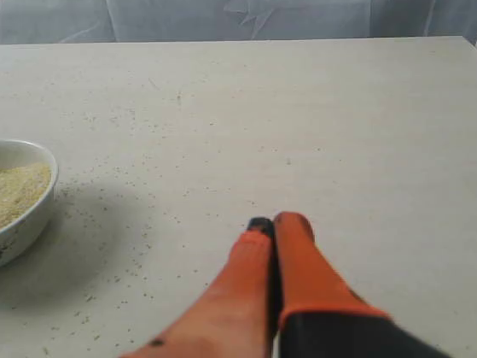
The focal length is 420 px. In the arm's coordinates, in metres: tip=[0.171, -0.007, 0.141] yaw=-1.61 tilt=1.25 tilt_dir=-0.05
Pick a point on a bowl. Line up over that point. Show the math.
Bowl: pixel (20, 204)
Going straight down, the gripper lands: below the image
Error right in the image ≈ -0.183 m
Error up in the image ≈ 0.144 m
Image right, in the arm's axes = (cos(yaw), sin(yaw)) = (cos(-1.61), sin(-1.61)) = (-0.039, -0.999)
Image up, in the arm's axes = (-sin(yaw), cos(yaw)) = (0.999, -0.039)
Move = error right × image right + error up × image up = -0.183 × (-0.039, -0.999) + 0.144 × (0.999, -0.039) = (0.151, 0.177) m
New position = tip + move = (0.171, -0.007) + (0.151, 0.177) = (0.322, 0.170) m
Length of the move = √(0.151² + 0.177²) = 0.233 m
Already lined up (within 0.02 m)? 0.233 ≥ 0.02, so no
